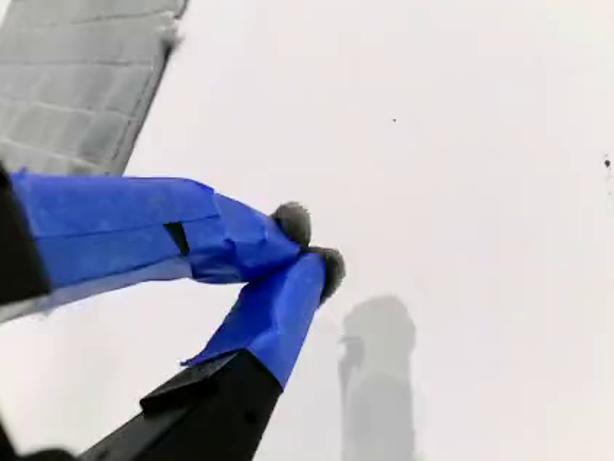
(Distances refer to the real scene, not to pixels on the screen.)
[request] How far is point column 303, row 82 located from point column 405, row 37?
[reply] ~3.8 cm
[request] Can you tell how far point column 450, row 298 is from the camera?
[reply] ~14.0 cm
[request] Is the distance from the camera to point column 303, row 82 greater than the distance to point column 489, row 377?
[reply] yes
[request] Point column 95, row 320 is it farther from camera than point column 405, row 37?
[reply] yes
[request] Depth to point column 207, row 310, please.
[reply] ~19.6 cm
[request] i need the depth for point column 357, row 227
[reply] ~16.6 cm
